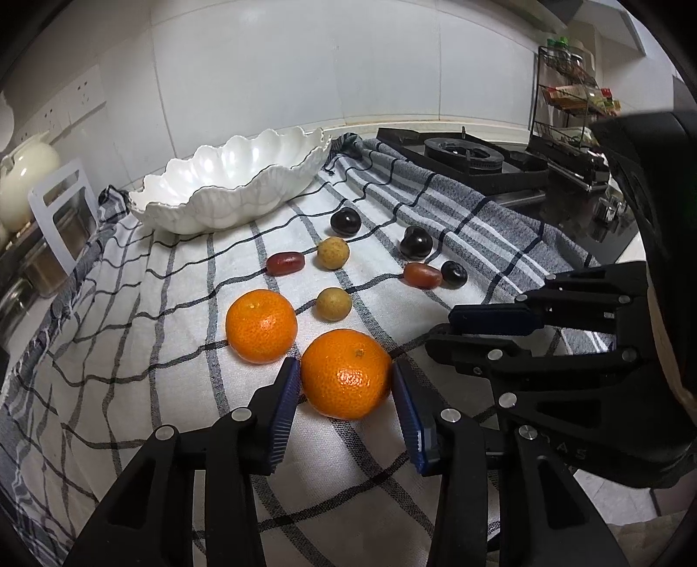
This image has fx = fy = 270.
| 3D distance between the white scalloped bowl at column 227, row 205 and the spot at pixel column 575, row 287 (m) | 0.274 |
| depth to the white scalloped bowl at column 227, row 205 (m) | 0.222 |
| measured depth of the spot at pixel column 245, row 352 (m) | 0.140 |
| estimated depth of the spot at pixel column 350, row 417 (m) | 0.111 |
